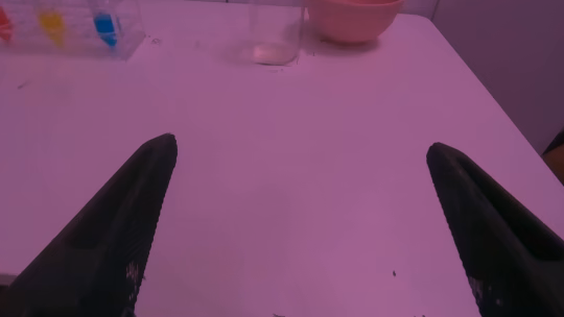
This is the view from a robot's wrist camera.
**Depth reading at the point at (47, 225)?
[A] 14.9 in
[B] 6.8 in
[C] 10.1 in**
C

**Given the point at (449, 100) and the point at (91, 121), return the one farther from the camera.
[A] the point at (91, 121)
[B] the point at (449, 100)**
B

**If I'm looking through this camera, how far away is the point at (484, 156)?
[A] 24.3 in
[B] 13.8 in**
B

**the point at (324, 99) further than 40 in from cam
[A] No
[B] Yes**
A

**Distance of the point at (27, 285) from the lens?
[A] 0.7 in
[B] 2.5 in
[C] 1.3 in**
B

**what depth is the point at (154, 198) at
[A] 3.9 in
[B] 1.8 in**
A

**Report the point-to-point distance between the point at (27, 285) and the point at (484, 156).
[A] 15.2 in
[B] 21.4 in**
A

